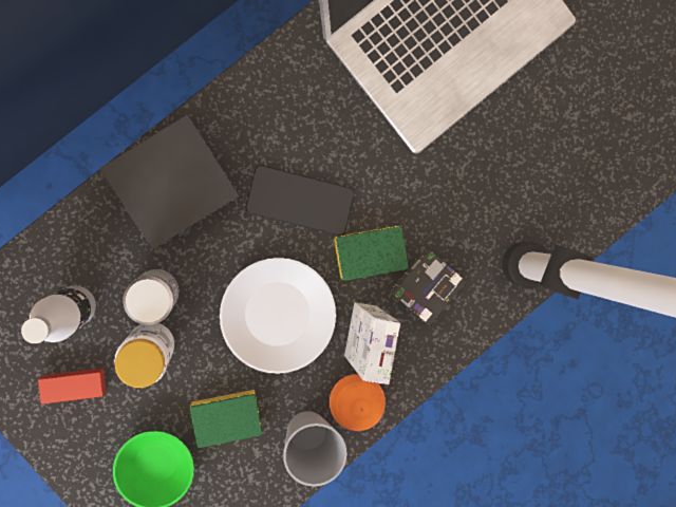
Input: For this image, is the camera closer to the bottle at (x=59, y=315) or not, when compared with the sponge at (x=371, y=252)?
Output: yep
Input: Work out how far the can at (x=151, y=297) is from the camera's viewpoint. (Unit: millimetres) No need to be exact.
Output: 1005 millimeters
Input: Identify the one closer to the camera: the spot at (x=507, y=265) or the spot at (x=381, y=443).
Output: the spot at (x=507, y=265)
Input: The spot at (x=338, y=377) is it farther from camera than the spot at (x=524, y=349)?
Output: nope
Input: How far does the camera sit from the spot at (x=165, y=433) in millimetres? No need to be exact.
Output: 1098 millimeters
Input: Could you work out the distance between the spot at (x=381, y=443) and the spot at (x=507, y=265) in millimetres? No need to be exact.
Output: 1089 millimeters
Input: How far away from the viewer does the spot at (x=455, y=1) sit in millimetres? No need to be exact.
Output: 1149 millimeters
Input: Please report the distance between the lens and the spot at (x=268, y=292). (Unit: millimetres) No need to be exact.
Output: 1145 millimeters
